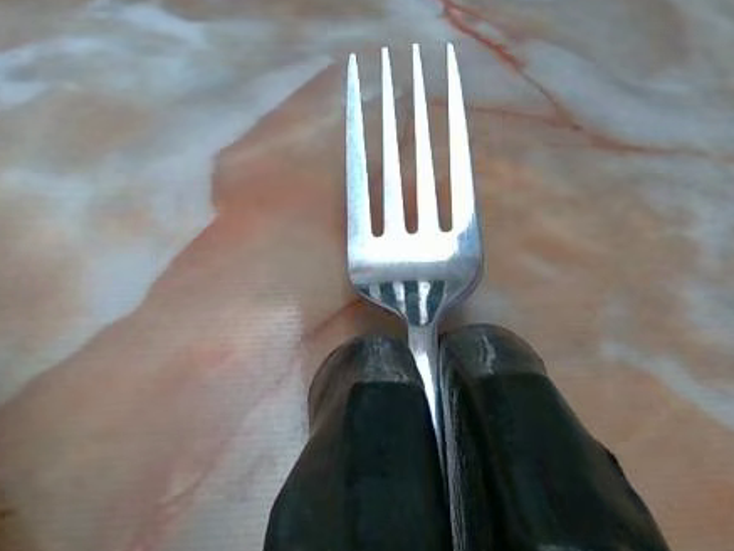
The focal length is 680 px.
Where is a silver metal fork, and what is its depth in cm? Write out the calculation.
Location: (419, 272)
Opposite edges: (348, 247), (480, 245)
Span in the image = √((480 − 348)² + (247 − 245)²) = 132 px
Real span ≈ 2.5 cm
Distance = focal length × real span / span in the image = 680 × 2.5 / 132 = 12.9 cm
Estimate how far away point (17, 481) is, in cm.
10.6
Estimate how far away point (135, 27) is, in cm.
19.4
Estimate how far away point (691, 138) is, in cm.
17.4
